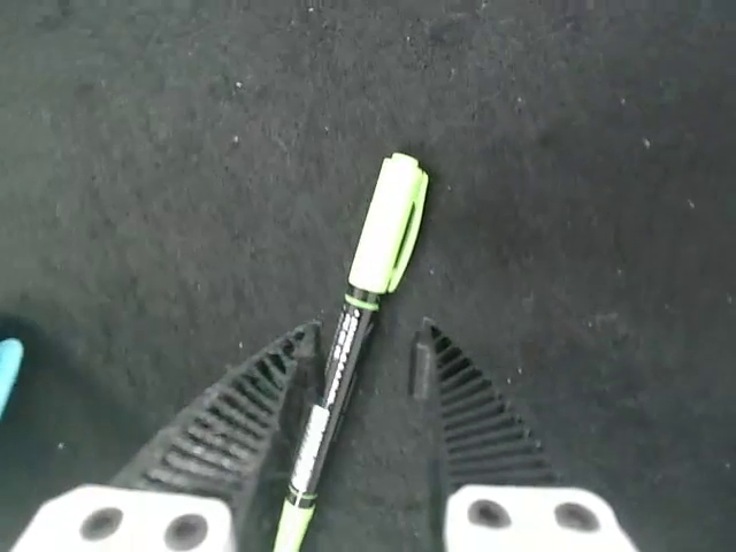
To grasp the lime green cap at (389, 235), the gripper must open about 1.7 centimeters.
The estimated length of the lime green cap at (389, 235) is 4.1 centimeters.
